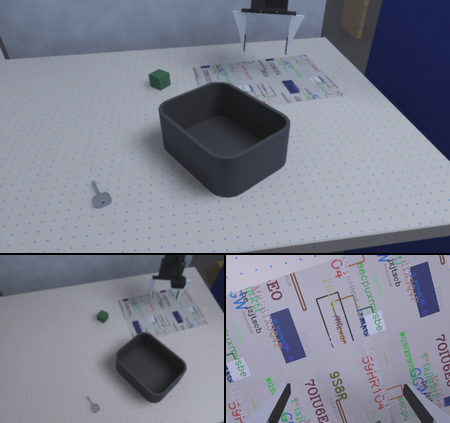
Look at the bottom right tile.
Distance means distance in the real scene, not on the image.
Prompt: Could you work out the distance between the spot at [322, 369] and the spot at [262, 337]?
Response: That's roughly 0.076 metres.

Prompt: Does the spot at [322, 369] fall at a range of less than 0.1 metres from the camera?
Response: No

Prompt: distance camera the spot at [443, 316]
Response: It's 0.183 metres away.

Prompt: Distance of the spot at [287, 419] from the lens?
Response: The camera is 0.187 metres from the spot at [287, 419].

